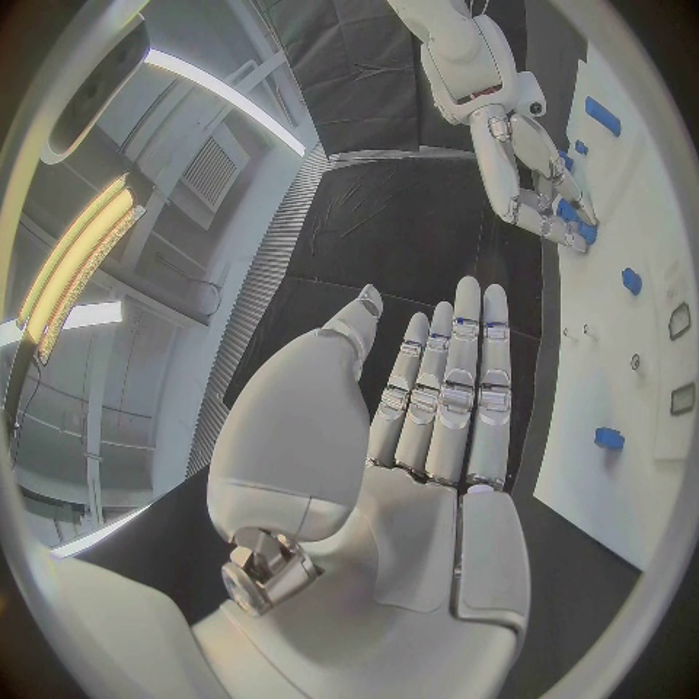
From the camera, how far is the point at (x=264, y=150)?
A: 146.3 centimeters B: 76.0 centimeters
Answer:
A: 146.3 centimeters
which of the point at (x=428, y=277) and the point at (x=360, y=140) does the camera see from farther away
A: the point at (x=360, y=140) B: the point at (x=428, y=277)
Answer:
A: the point at (x=360, y=140)
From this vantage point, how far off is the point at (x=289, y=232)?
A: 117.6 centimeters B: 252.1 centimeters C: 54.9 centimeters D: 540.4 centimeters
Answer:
A: 117.6 centimeters
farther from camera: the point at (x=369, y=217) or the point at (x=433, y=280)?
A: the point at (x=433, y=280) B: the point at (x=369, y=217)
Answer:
B: the point at (x=369, y=217)
